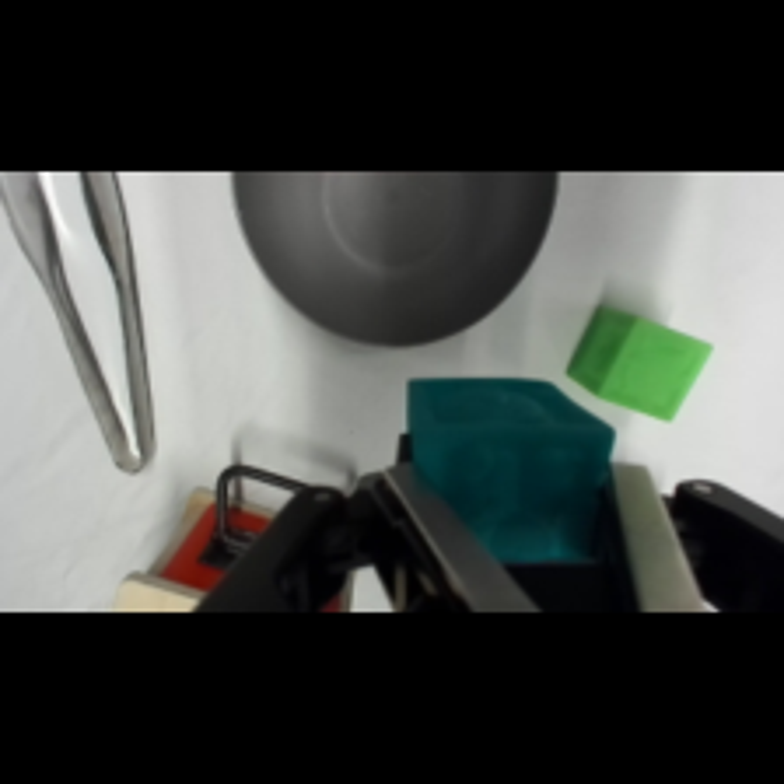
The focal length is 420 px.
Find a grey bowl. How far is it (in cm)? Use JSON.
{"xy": [369, 257], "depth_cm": 29.3}
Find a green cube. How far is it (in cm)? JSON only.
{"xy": [628, 362], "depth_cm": 27.4}
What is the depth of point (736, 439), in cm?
34.7
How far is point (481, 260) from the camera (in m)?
0.274
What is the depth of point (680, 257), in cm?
30.2
